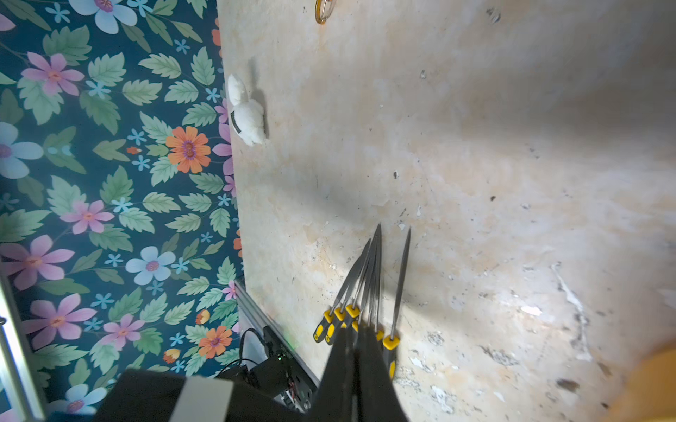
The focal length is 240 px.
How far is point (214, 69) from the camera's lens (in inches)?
23.28

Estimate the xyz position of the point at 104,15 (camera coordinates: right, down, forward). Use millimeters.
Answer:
(-477, -346, 461)

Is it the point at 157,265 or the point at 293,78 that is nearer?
the point at 293,78

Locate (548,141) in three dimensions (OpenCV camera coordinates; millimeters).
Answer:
(121, -36, 144)

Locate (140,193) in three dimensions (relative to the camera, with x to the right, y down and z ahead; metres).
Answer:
(-0.480, -0.027, 0.544)

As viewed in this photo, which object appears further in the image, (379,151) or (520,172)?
(379,151)

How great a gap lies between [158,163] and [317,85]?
1.594 ft

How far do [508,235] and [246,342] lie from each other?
0.665m

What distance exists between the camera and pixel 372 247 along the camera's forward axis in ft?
0.862

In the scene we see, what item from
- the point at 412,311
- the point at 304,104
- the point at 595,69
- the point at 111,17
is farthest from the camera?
the point at 111,17

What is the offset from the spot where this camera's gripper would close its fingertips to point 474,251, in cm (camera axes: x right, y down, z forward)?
(9.7, -1.7, 8.9)

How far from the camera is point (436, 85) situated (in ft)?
0.617

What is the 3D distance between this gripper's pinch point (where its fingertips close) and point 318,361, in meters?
0.356

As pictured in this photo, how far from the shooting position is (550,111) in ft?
0.462

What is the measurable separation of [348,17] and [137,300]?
0.721 metres

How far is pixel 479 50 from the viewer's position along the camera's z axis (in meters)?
0.163

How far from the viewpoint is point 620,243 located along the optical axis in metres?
0.128

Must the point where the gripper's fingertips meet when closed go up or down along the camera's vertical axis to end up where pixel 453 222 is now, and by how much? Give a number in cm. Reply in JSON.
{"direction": "up", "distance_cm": 3.8}

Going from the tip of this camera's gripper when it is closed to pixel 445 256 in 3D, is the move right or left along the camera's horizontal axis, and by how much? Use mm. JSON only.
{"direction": "right", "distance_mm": 82}

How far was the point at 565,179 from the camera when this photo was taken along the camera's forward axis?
14.0 cm

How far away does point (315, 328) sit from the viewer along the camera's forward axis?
0.385 metres

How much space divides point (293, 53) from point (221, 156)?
0.416 meters

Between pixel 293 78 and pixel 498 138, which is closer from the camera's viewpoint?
pixel 498 138

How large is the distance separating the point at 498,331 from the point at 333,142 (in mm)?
233

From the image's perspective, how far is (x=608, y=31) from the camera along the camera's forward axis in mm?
120

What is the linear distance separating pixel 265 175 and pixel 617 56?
43.7cm

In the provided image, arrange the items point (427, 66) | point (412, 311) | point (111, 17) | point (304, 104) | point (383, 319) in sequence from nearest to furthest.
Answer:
1. point (427, 66)
2. point (412, 311)
3. point (383, 319)
4. point (304, 104)
5. point (111, 17)
